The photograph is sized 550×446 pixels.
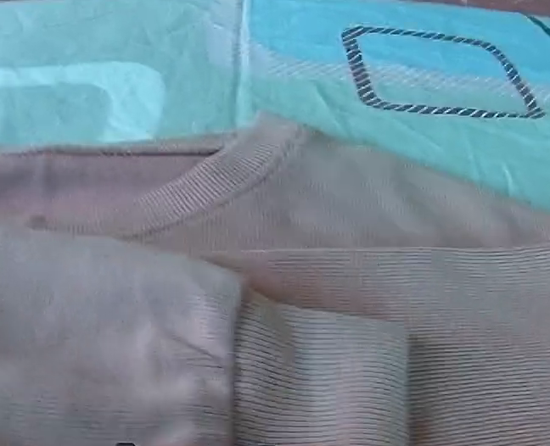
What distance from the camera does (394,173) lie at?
10.13 inches

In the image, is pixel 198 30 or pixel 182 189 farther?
pixel 198 30

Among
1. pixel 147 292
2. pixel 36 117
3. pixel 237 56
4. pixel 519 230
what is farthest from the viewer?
pixel 237 56

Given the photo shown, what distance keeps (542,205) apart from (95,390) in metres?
0.198

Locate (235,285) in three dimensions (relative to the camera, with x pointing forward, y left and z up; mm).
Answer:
(188, 12, -19)

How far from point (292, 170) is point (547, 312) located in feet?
0.363

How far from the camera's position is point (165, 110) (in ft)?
0.987

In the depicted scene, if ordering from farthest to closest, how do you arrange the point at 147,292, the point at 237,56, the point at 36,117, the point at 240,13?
the point at 240,13, the point at 237,56, the point at 36,117, the point at 147,292

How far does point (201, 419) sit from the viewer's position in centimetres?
15.6

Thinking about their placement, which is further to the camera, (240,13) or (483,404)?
(240,13)

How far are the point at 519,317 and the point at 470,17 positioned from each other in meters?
0.294

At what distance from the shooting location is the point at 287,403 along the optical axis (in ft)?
0.533

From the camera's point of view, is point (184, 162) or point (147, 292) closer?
point (147, 292)

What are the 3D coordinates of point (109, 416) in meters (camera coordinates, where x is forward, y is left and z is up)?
(0.162, 0.045, -0.052)

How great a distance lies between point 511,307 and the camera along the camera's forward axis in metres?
0.206

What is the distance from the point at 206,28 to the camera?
379 millimetres

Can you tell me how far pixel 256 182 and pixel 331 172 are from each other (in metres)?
0.031

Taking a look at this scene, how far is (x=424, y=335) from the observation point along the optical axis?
19.4cm

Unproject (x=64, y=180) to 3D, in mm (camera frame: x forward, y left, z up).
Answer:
(245, 84, 18)

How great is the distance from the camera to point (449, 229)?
0.236m

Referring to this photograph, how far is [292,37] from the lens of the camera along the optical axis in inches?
14.62

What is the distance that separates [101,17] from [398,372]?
0.320 meters

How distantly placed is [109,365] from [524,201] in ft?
0.602
